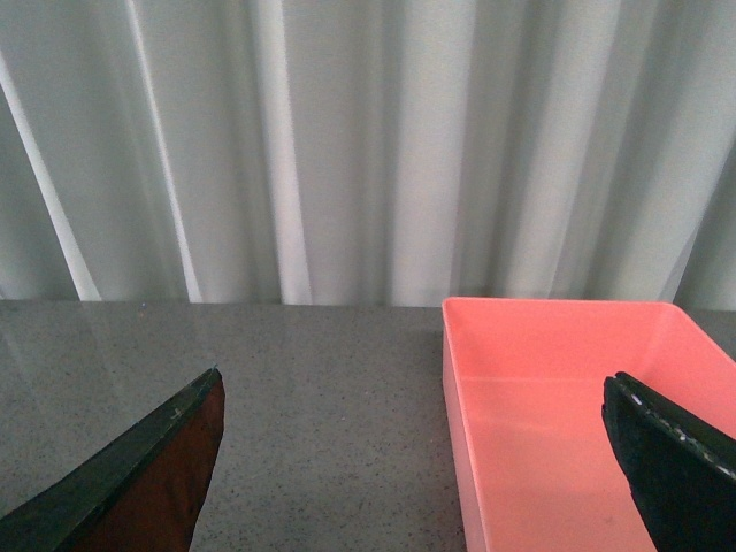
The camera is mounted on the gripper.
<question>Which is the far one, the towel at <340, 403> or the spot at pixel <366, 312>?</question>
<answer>I don't see the towel anywhere in the frame.</answer>
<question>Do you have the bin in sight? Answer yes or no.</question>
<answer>yes</answer>
